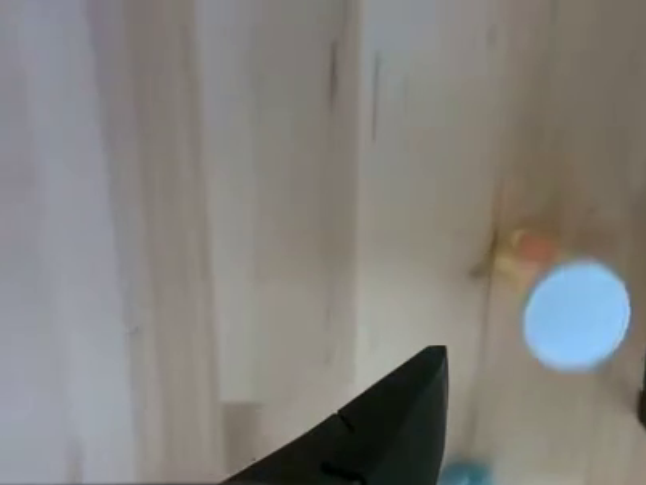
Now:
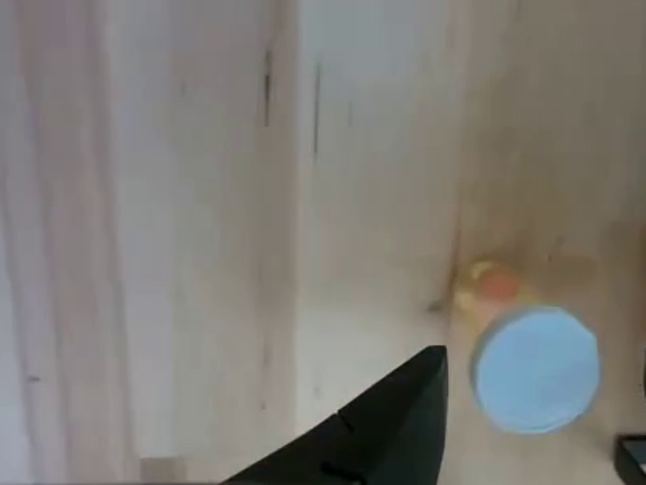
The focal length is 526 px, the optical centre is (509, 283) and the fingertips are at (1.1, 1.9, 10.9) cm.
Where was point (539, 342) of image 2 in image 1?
[574, 296]
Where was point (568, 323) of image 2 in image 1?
[600, 278]
